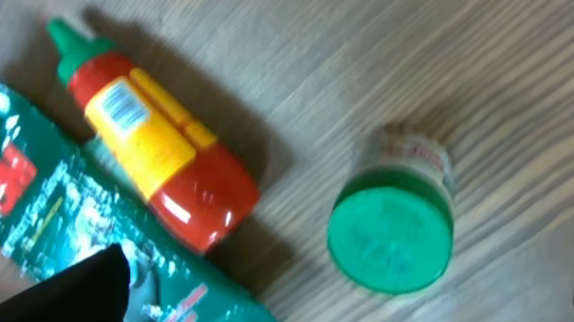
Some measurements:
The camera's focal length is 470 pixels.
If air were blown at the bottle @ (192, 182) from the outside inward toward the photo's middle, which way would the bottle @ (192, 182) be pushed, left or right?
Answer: right
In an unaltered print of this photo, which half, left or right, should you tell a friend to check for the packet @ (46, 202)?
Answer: left
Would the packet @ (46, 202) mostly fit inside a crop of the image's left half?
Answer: yes
